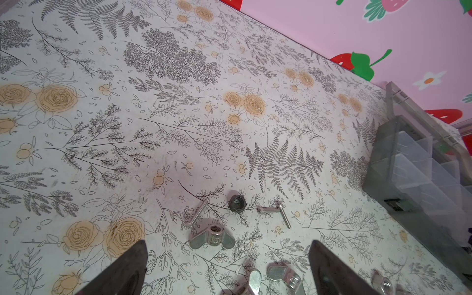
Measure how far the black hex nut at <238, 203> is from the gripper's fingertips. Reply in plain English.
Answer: It measures 13.6 cm.
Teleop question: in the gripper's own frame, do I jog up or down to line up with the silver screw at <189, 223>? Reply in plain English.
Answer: For pointing at the silver screw at <189, 223>, the required vertical shift in the gripper's frame is down.
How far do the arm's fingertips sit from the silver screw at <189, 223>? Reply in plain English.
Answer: About 11.7 cm from the silver screw at <189, 223>.
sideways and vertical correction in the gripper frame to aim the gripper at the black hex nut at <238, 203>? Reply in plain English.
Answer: It's 1.1 cm right and 7.4 cm down in the gripper's frame.
